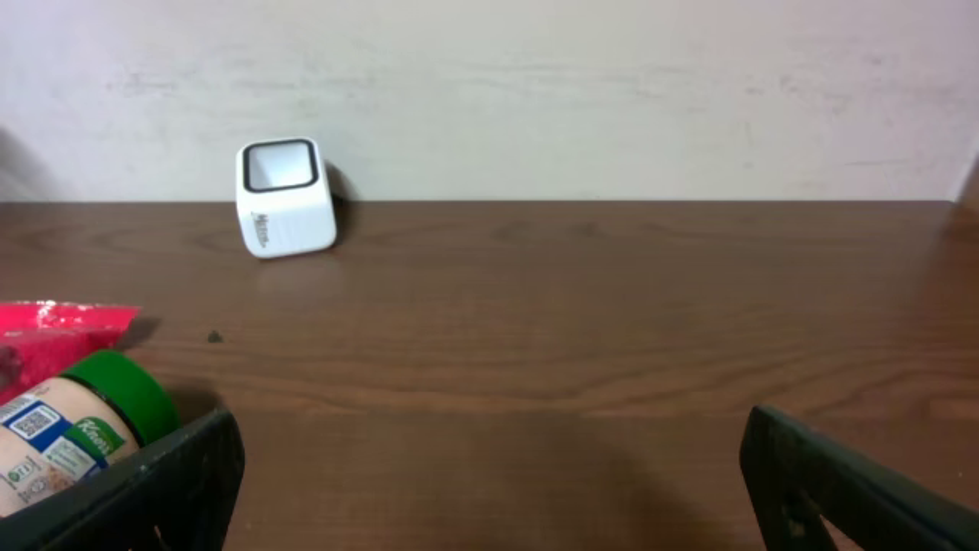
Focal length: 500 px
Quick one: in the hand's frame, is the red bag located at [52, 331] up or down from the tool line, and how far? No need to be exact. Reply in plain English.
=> The gripper should go 4in down.
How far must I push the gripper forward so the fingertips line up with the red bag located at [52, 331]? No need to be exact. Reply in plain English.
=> 9in forward.
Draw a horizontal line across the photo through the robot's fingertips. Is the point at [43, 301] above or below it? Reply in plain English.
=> The point at [43, 301] appears above the robot's fingertips in the photo.
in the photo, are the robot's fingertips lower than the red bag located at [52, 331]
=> Yes.
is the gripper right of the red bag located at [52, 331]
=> Yes
